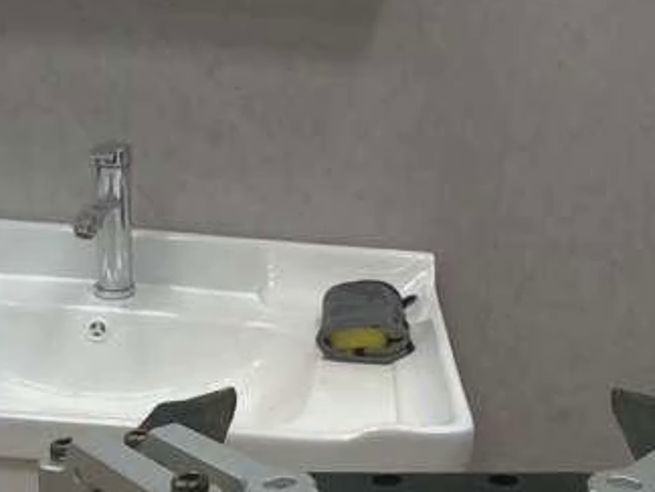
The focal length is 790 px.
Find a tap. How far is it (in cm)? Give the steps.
Location: (116, 177)
Edge pixels: (100, 146), (105, 298)
Span in the image = sqrt((105 - 100)^2 + (298 - 146)^2) = 152 px
True span ≈ 19.2 cm
Distance = focal length * true span / span in the image = 790 * 19.2 / 152 = 99.8 cm
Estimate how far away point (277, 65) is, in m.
1.014
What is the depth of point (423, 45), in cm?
101.7
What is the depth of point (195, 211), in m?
1.049
